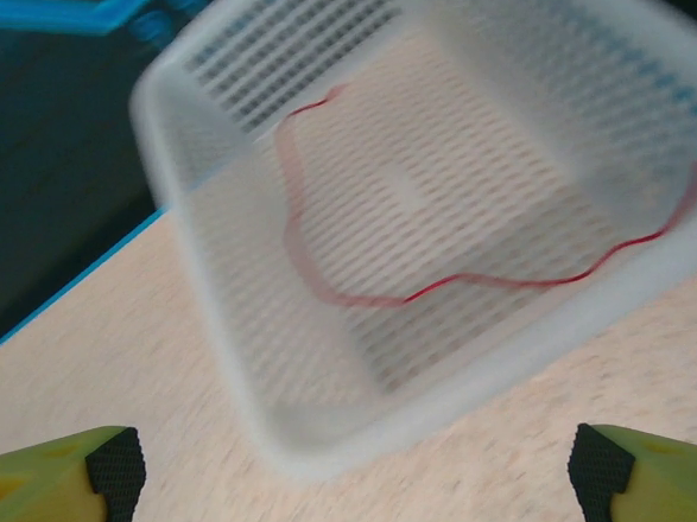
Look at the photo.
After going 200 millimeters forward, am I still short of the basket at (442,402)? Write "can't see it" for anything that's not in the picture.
no
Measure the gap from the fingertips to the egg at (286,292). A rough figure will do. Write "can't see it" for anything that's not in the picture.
can't see it
